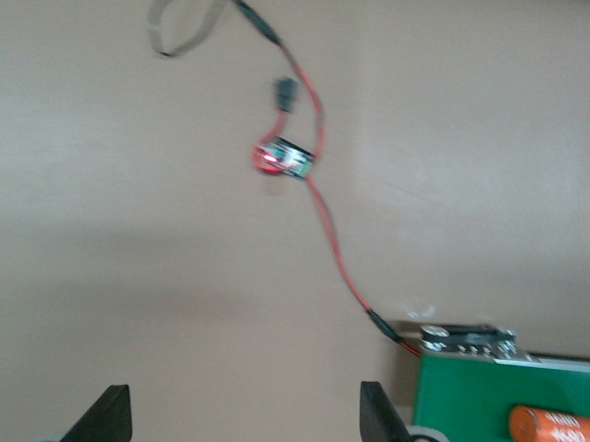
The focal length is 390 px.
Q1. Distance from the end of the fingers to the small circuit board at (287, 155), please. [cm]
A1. around 35.1 cm

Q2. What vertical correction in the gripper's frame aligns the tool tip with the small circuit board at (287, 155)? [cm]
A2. up by 14.3 cm

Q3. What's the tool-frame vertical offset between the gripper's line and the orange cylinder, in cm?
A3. down by 15.6 cm

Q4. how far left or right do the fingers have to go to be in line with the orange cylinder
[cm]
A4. right by 29.5 cm

